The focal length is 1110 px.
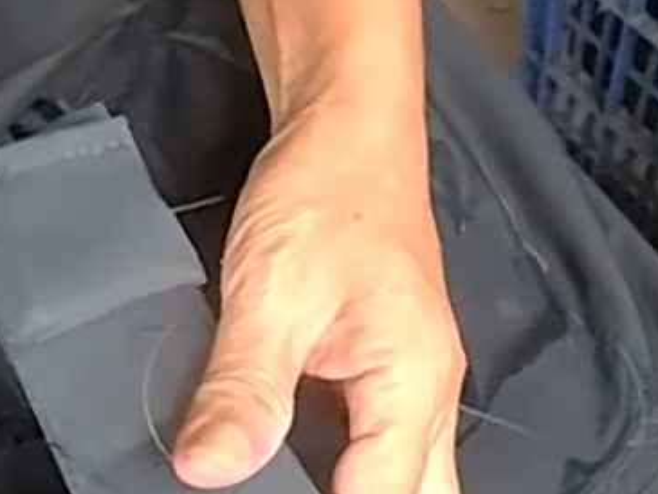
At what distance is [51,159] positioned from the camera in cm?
26.5

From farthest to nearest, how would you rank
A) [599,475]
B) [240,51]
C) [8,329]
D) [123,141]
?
[599,475], [240,51], [123,141], [8,329]

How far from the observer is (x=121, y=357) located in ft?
0.804

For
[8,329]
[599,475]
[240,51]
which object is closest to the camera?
[8,329]

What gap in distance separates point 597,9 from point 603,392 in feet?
2.410

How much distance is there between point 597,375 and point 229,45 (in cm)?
16.9

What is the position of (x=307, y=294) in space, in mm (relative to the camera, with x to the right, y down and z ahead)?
(-4, 10, 238)

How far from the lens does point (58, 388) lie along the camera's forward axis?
23.8cm

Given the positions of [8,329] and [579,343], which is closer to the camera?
[8,329]

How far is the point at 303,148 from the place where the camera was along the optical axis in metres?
0.254

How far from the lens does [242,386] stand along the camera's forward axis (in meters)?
0.229

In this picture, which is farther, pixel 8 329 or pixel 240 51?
pixel 240 51

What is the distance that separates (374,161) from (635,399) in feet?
0.595

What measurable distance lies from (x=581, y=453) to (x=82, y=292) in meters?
0.208

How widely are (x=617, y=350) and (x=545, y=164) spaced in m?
0.071

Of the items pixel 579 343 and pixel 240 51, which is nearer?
pixel 240 51

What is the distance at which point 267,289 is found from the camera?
0.772 feet

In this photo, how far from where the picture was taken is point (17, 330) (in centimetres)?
23.2

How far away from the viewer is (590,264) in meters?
0.391

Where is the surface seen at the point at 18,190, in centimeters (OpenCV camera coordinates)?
(-6.9, -1.2, 25.7)

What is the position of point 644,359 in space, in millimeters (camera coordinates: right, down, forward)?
(113, 40, 387)

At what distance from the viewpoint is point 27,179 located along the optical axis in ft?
0.853
